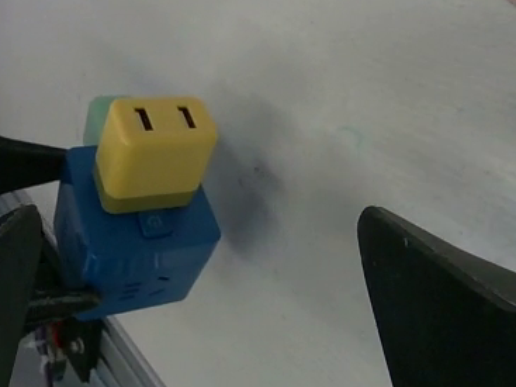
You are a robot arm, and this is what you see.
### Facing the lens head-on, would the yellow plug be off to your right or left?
Right

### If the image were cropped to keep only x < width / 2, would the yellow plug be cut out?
No

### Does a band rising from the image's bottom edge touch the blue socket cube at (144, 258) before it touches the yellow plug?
Yes

